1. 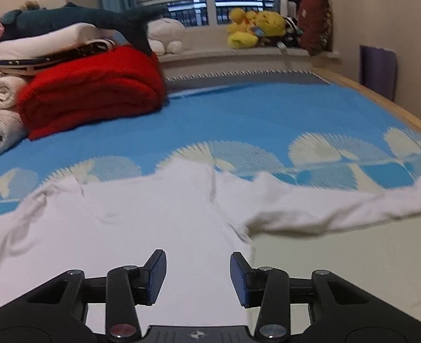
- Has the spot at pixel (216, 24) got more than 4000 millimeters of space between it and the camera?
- No
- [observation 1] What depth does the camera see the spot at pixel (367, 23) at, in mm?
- Approximately 1035 millimeters.
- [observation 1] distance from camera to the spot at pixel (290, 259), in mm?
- Its depth is about 332 millimeters.
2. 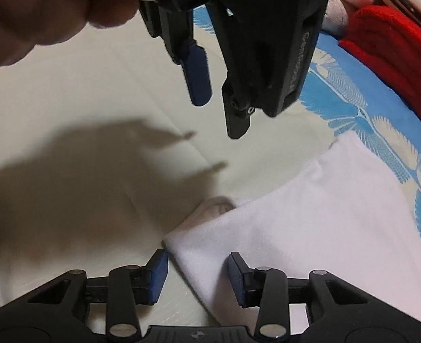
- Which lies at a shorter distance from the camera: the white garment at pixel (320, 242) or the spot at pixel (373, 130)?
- It's the white garment at pixel (320, 242).
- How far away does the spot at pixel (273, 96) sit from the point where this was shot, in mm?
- 109 millimeters or so.
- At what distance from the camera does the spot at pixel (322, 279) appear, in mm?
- I'd estimate 82 millimeters.
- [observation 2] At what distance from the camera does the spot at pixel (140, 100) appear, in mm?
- 267 millimeters from the camera.
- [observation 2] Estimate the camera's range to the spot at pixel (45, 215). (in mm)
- It's roughly 163 millimeters from the lens.
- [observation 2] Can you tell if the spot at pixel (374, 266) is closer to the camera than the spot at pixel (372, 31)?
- Yes
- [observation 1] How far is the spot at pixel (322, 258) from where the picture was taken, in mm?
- Depth: 326 millimeters.
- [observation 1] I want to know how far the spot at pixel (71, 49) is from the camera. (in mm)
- That's 828 millimeters.
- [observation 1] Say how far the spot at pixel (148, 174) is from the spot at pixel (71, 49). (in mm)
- Around 700 millimeters.
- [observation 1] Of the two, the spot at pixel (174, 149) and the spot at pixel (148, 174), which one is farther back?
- My answer is the spot at pixel (174, 149).
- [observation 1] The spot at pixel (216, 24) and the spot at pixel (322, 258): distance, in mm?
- roughly 2241 millimeters
